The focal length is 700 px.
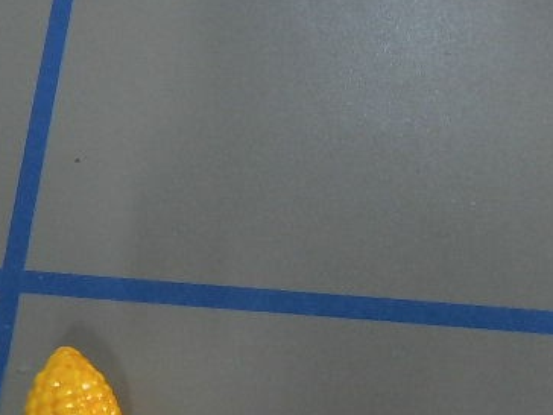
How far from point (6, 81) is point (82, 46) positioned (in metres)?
0.039

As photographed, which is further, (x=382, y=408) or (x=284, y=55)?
(x=284, y=55)

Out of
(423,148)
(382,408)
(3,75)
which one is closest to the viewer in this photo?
(382,408)

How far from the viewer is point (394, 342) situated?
0.298 metres

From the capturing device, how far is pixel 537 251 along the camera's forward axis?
301 millimetres

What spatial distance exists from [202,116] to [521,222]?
0.152 meters

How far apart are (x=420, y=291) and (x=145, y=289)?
121 millimetres

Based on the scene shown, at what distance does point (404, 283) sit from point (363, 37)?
0.384ft

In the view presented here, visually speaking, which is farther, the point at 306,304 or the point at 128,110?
the point at 128,110

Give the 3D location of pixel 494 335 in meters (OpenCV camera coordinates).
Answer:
(0.093, 0.055, 0.295)

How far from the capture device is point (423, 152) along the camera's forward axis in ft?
1.031

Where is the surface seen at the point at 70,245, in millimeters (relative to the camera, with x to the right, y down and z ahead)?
(-92, 17, 320)

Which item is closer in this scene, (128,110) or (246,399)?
(246,399)

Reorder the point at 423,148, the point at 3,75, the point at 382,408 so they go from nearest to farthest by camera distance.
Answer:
the point at 382,408
the point at 423,148
the point at 3,75

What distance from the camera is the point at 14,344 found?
313 millimetres

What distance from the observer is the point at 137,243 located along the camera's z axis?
317 mm

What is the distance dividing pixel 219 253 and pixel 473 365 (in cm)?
12.0

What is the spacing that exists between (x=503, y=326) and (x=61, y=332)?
192mm

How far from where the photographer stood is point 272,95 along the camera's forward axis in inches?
12.86

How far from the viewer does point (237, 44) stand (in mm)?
334

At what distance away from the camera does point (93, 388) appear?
0.901 ft

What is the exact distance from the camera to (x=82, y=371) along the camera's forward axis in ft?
0.911

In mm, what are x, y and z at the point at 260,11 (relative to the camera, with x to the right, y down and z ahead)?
(-7, -94, 336)
